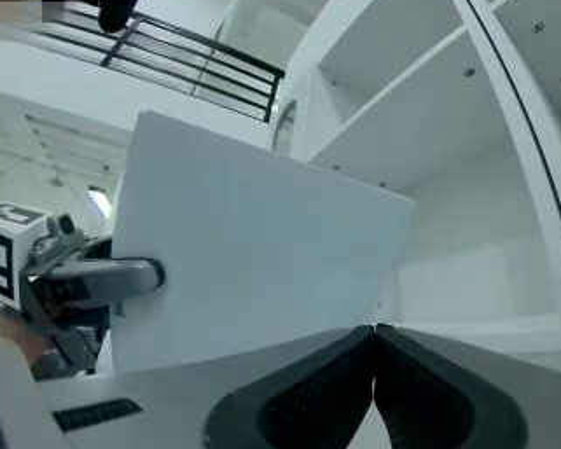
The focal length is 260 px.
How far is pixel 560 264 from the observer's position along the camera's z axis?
102 mm

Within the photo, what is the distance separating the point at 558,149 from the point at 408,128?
10.93 inches

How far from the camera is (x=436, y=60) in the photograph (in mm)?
237

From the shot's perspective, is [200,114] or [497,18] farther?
[200,114]

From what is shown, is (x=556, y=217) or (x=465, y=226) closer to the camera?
(x=556, y=217)

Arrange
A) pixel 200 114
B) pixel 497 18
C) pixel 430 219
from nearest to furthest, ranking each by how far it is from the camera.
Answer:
pixel 497 18
pixel 430 219
pixel 200 114

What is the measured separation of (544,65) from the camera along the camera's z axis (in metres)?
0.18

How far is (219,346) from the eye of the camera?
0.840 ft

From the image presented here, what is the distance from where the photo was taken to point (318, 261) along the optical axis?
0.813 ft

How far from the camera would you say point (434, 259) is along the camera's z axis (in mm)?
441

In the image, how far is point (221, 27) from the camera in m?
2.79

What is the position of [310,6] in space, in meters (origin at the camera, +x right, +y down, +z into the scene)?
(0.175, -2.753, 2.757)

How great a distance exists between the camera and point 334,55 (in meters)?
0.57

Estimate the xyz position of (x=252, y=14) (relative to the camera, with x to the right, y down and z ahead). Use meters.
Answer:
(-0.557, -2.663, 2.965)

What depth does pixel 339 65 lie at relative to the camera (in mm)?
595

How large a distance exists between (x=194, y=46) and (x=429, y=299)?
120.18 inches

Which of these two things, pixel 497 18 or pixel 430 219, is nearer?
pixel 497 18

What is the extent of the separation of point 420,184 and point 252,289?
0.43 metres

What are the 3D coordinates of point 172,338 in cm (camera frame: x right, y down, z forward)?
(-10.3, 10.4, 25.0)

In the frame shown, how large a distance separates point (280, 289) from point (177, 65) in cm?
282.4

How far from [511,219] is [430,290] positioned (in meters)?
0.20

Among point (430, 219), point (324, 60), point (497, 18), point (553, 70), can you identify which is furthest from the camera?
point (324, 60)

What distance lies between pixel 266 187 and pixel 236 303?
0.352 feet
